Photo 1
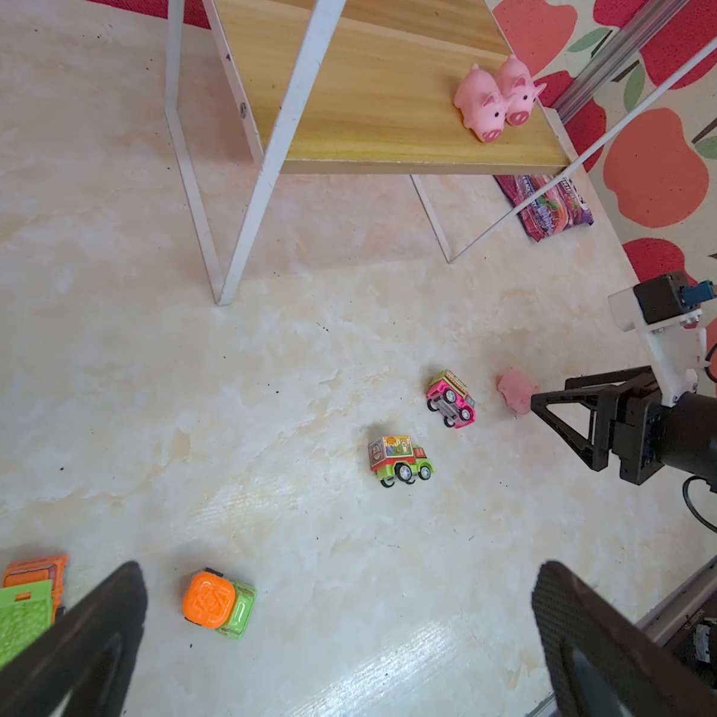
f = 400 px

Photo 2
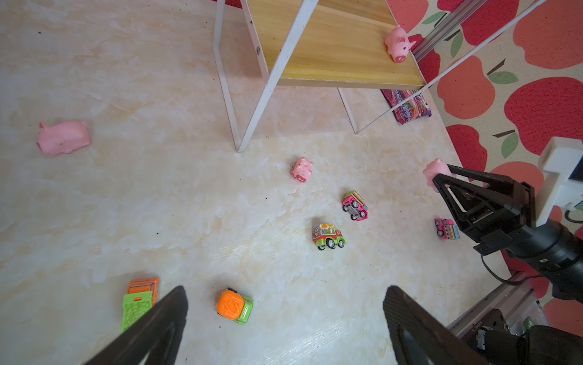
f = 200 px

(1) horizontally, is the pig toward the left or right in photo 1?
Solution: right
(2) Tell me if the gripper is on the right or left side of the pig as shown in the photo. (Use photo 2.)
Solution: left
